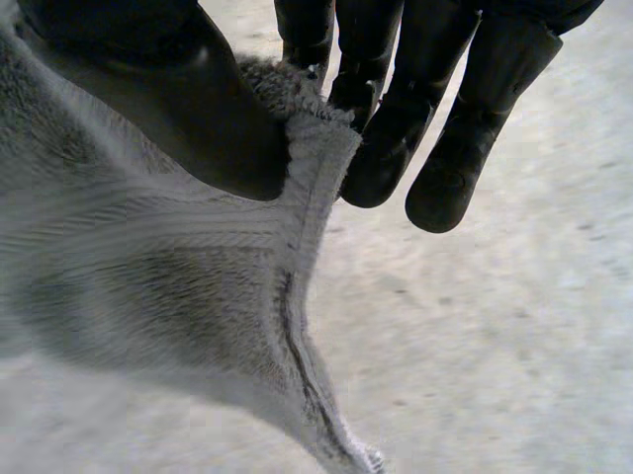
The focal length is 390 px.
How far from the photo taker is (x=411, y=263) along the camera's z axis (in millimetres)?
641

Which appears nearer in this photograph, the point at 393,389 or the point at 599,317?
the point at 393,389

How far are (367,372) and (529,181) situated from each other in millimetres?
596

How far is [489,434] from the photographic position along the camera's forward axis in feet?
1.896

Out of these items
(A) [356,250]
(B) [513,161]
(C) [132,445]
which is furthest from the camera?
(B) [513,161]

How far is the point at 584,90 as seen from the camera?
1013mm

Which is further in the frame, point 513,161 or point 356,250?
point 513,161

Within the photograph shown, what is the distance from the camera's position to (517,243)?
0.762 m

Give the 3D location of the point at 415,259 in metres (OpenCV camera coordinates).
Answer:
(0.171, 0.042, 0.650)

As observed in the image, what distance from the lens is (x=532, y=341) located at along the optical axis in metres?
0.671

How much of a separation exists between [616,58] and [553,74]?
0.246 meters

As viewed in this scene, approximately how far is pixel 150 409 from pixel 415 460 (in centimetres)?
34.1

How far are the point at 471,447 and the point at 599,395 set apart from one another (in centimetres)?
26.9

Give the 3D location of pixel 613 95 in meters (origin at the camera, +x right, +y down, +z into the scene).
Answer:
(0.794, -0.367, 1.019)

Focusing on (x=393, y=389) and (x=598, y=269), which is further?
(x=598, y=269)

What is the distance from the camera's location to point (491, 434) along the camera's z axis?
57.8 centimetres

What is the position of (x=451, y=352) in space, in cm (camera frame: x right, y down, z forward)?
(21.8, 18.7, 61.3)

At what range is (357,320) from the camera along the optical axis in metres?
0.591

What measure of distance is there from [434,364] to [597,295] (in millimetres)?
397

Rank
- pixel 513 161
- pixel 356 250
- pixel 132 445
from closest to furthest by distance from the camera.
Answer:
1. pixel 132 445
2. pixel 356 250
3. pixel 513 161

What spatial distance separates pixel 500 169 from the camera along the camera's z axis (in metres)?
0.861

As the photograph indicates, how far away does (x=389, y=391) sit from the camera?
535mm

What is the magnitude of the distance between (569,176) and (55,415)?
3.418 ft
